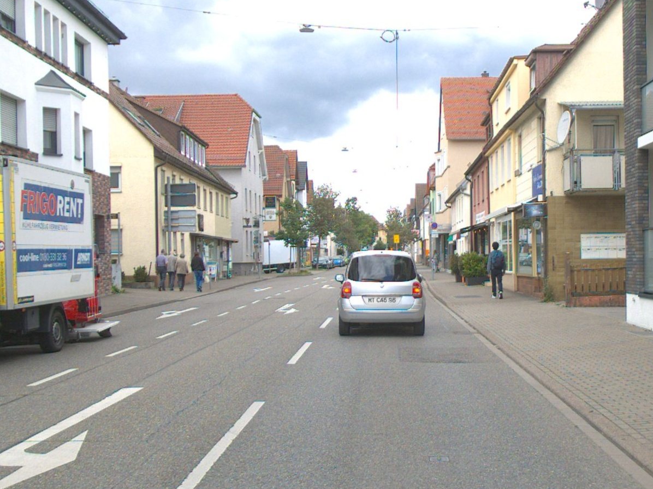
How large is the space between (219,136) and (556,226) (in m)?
47.7

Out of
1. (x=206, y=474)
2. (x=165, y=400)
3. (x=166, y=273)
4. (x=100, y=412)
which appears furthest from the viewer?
(x=166, y=273)

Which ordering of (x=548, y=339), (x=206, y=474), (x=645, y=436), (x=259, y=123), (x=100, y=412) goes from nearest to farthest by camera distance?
(x=206, y=474)
(x=645, y=436)
(x=100, y=412)
(x=548, y=339)
(x=259, y=123)

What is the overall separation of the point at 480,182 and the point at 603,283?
20.6 metres

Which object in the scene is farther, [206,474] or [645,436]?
[645,436]

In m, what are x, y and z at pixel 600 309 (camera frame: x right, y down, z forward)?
(6.83, 1.56, 21.49)

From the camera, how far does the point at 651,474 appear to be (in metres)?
6.25

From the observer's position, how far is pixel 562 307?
23.4 meters

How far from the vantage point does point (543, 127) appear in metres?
25.8

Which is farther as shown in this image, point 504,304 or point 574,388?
point 504,304

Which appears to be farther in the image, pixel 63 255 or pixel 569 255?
pixel 569 255

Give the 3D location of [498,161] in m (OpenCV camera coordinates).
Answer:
(7.22, -3.32, 36.67)

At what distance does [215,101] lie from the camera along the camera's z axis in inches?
2885

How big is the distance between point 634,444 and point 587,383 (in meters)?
3.34

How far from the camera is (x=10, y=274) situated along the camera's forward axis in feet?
43.2

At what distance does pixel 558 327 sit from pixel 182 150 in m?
35.6

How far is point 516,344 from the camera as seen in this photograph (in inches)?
588

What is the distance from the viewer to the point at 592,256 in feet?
83.2

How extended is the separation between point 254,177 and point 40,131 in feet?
154

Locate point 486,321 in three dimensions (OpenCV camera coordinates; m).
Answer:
(3.67, 1.69, 20.07)

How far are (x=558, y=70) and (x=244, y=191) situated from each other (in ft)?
148

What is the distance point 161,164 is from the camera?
4258 centimetres

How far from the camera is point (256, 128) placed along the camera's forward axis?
75.2m
